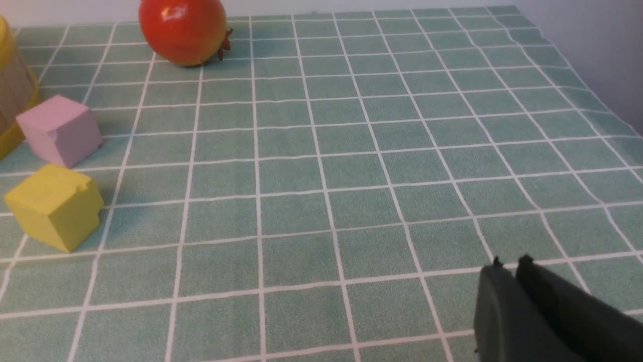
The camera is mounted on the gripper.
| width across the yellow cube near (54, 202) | 5 centimeters |
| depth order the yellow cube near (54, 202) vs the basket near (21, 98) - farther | The basket |
